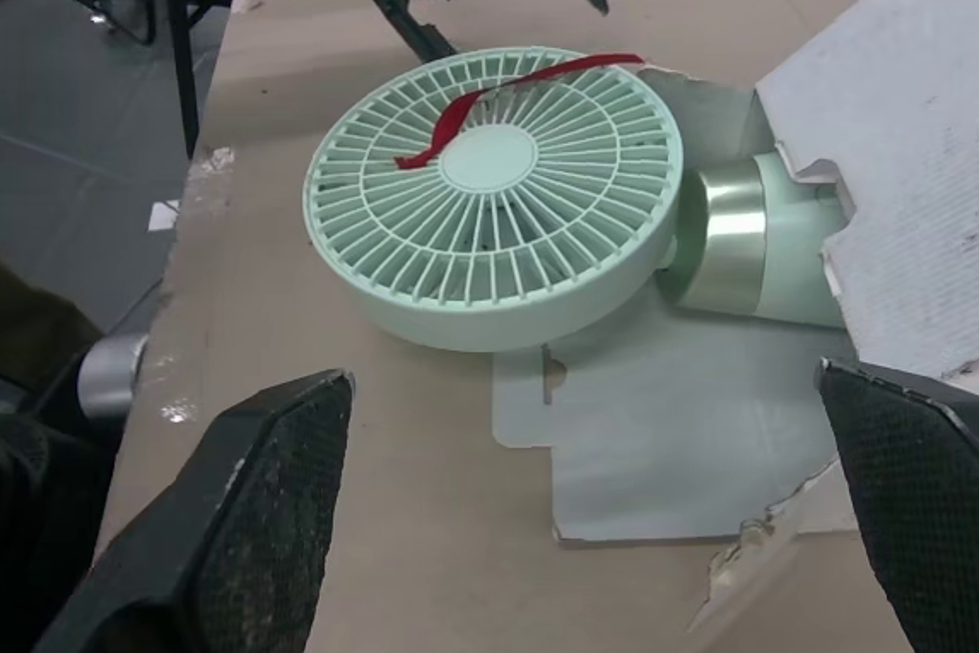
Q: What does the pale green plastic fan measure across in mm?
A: 137 mm
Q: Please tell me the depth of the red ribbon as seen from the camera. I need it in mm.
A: 269 mm
